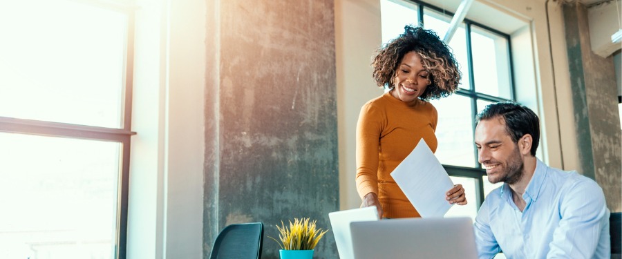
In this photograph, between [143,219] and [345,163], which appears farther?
[345,163]

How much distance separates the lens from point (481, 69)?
20.9 feet

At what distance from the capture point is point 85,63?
3.45 meters

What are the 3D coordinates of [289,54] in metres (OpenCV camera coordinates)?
(-0.14, -0.50, 3.81)

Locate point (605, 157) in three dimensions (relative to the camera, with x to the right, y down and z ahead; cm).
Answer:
(346, 33, 679)

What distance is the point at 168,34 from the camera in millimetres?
3367

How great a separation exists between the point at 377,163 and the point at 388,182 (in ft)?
0.39

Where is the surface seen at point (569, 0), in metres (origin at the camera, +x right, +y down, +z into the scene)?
(3.09, -1.55, 6.93)

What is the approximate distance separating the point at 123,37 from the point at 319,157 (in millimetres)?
1460

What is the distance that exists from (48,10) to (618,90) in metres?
6.67

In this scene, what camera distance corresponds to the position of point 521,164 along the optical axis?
183 cm

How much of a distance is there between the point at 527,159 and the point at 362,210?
2.41 feet

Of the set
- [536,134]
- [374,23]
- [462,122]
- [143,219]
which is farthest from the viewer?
[462,122]

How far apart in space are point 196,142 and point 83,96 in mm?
719

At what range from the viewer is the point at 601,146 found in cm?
676

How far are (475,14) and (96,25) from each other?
4.16 meters

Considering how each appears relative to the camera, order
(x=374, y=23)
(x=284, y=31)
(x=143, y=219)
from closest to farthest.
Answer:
(x=143, y=219) < (x=284, y=31) < (x=374, y=23)

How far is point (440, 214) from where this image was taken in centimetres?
201

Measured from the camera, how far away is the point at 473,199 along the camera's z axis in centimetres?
585

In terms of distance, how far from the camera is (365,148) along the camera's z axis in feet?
7.30

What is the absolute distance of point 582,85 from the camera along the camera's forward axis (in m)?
6.77

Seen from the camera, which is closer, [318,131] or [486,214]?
[486,214]
